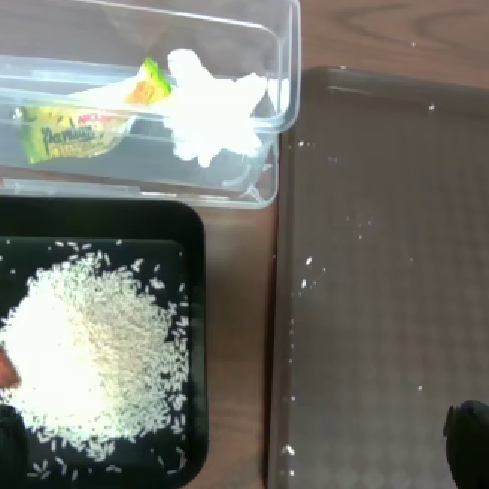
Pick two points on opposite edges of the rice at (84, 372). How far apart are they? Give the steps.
Actual span ≈ 11.9 cm
Opposite edges: (60, 437), (124, 271)
Span in pixels = √((124 − 60)² + (437 − 271)²) = 178 px
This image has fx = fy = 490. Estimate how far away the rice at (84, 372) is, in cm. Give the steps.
Depth = focal length × actual span / span in pixels = 490 × 11.9 / 178 = 32.8 cm
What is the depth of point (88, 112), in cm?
30.8
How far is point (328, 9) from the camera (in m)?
0.522
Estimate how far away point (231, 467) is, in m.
0.306
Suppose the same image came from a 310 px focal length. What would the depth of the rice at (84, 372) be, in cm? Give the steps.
Depth = focal length × actual span / span in pixels = 310 × 11.9 / 178 = 20.7 cm
